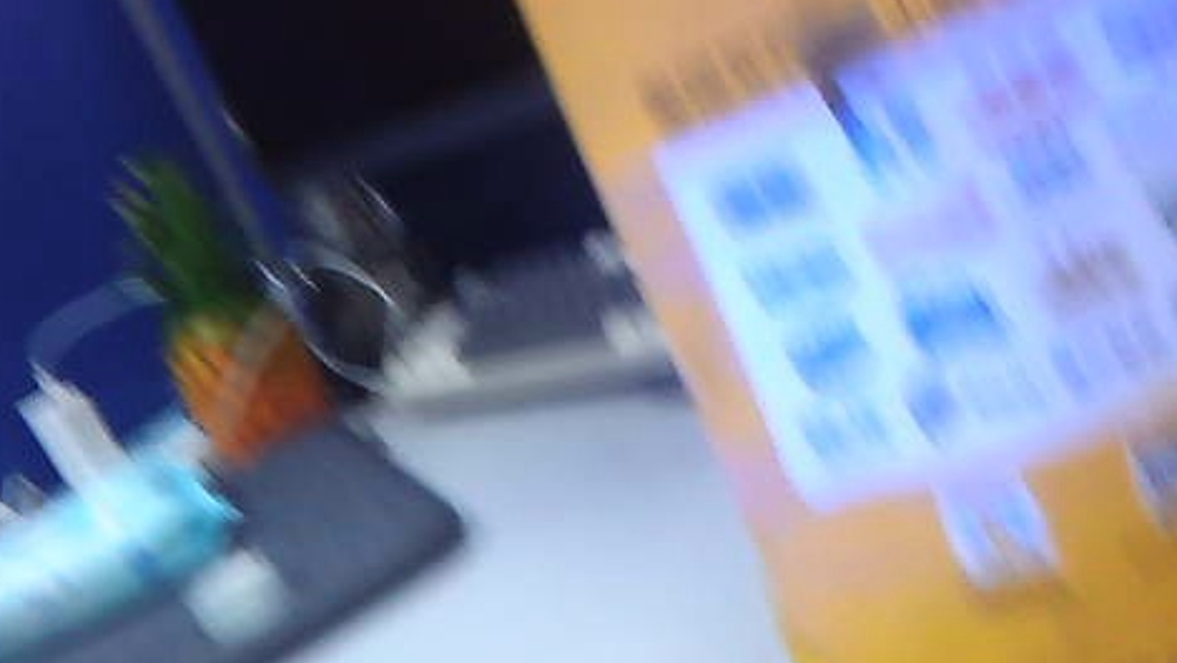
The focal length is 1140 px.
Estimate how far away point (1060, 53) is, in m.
0.219
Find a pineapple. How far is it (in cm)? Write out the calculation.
Pixel: (247, 375)
Edge pixels: (123, 180), (283, 435)
Size in pixels = sqrt((283 - 123)**2 + (435 - 180)**2) = 301 px
Physical size ~ 21.5 cm
Depth = focal length * physical size / size in pixels = 1140 * 21.5 / 301 = 81.4 cm
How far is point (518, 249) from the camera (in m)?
0.877
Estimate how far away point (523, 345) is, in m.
0.741
